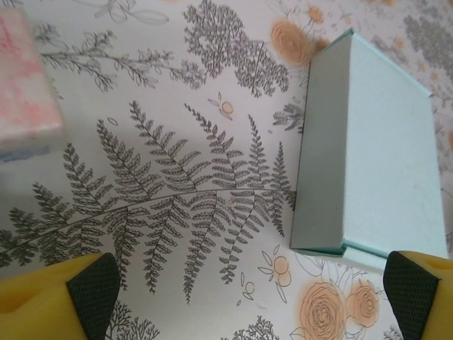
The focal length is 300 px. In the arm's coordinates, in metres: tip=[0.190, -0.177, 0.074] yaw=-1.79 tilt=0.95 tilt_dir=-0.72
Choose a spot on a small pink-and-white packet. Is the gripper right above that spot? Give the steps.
Small pink-and-white packet: at (27, 81)
Going straight down, the gripper lands at: (179, 265)
Offset right in the picture ≈ -0.072 m
Offset up in the picture ≈ 0.063 m
Picture right, in the arm's axes = (cos(yaw), sin(yaw)) = (cos(-1.79), sin(-1.79)) = (-0.217, -0.976)
Picture up, in the arm's axes = (-sin(yaw), cos(yaw)) = (0.976, -0.217)
Move = offset right × picture right + offset up × picture up = -0.072 × (-0.217, -0.976) + 0.063 × (0.976, -0.217) = (0.077, 0.057) m
New position = tip + move = (0.190, -0.177) + (0.077, 0.057) = (0.267, -0.120) m
Length of the move = √(0.077² + 0.057²) = 0.096 m
Lined up (within 0.02 m)? 0.096 ≥ 0.02, so no
